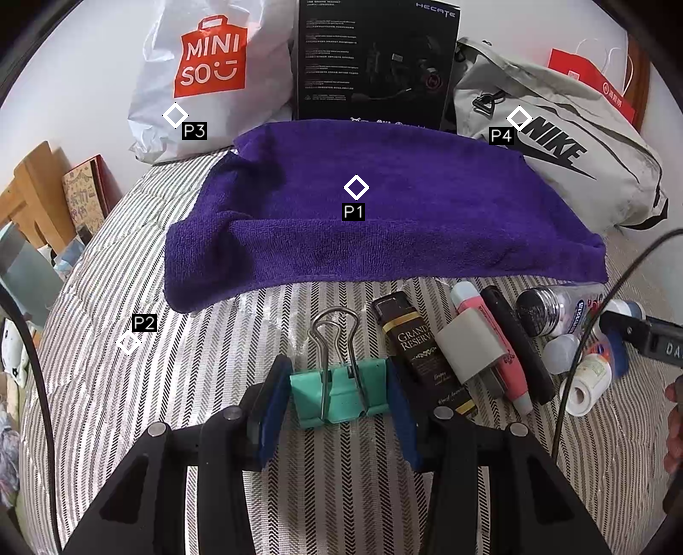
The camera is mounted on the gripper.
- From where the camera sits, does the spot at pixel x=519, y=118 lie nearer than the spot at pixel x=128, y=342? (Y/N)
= N
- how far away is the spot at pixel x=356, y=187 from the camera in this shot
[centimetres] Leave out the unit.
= 21.7
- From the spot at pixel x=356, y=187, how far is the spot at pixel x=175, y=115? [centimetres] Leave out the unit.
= 24.4
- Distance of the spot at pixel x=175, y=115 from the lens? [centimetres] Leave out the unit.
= 21.4
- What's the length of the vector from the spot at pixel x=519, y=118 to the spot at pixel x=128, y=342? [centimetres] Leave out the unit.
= 47.7
